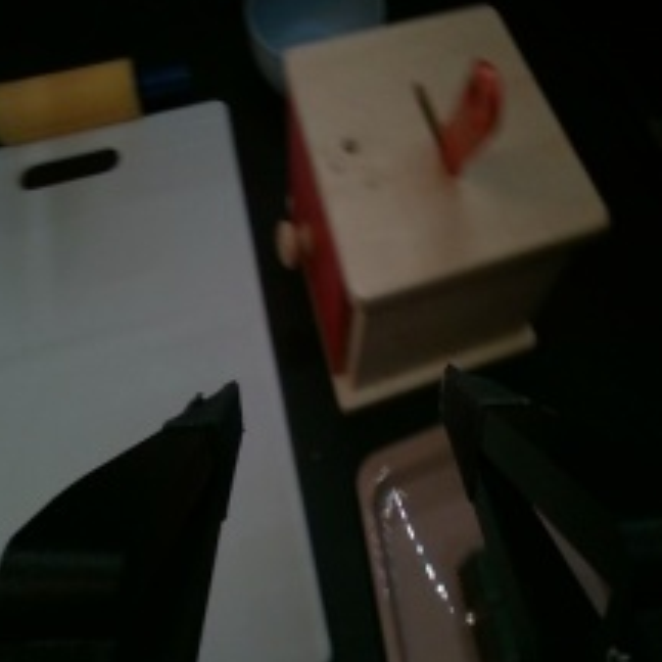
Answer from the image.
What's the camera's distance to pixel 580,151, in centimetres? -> 42.5
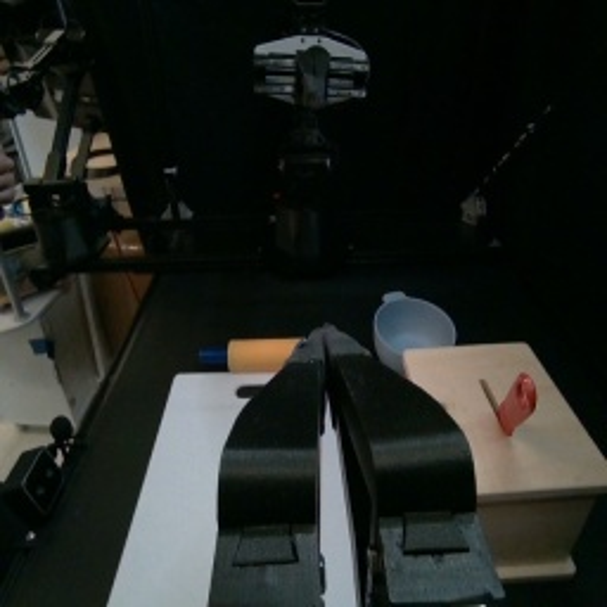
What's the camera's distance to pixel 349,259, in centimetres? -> 75.6
